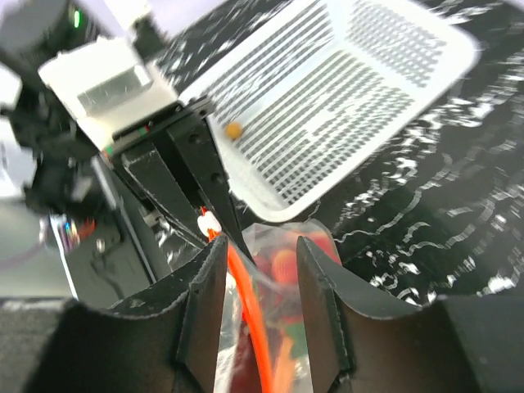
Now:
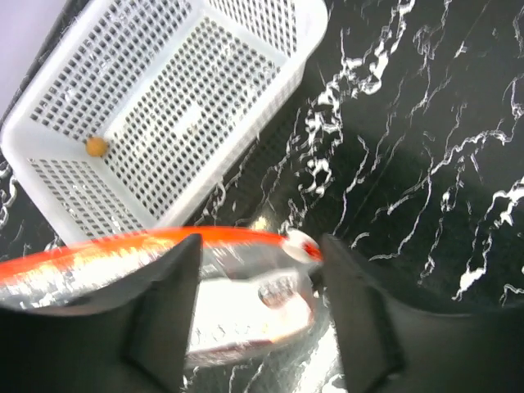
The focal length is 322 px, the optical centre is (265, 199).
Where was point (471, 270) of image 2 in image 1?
[502, 278]
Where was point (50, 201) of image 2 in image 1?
hidden
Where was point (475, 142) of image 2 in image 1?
out of view
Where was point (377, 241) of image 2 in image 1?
[433, 231]
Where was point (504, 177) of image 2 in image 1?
out of view
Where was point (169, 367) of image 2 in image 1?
on the gripper
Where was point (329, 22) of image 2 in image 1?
hidden
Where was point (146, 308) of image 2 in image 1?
on the gripper
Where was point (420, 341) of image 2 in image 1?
on the gripper
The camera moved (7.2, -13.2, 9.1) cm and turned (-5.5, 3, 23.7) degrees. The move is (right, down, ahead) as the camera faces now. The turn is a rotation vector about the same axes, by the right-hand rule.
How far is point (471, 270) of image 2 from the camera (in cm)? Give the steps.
Match in image 1: (502, 278)
Lens distortion: small
With the camera's turn undone = (502, 278) rotated by (5.5, -3, -23.7) degrees = (481, 151)
Parallax in y = 151 − 270 = -119 px
Pixels from centre = 151 − 199 = -48 px
Depth = (focal length × move down − pixels from centre × move ahead) ÷ parallax = (322 × (-13.2) − (-48) × 9.1) ÷ (-119) = (-4250.4 − (-436.8)) ÷ (-119) = -3813.6 ÷ (-119) = 32.0 cm
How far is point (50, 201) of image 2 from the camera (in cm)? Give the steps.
Match in image 1: hidden, so can't triangulate
Estimated depth ≈ 35.8 cm
